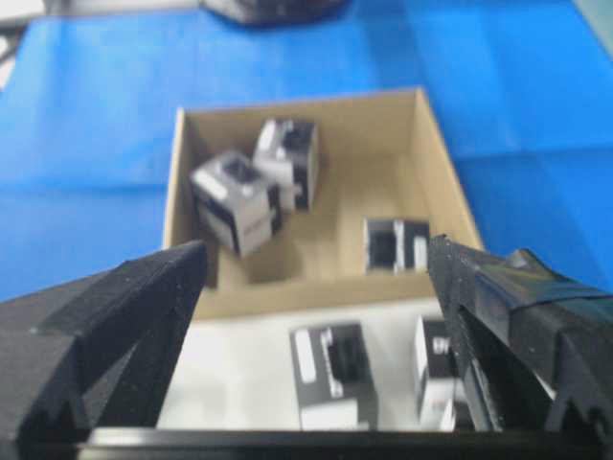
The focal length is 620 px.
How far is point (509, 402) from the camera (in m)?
0.118
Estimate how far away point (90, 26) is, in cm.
78.5
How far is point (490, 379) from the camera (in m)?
0.123
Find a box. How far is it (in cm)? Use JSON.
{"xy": [386, 168], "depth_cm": 58.2}
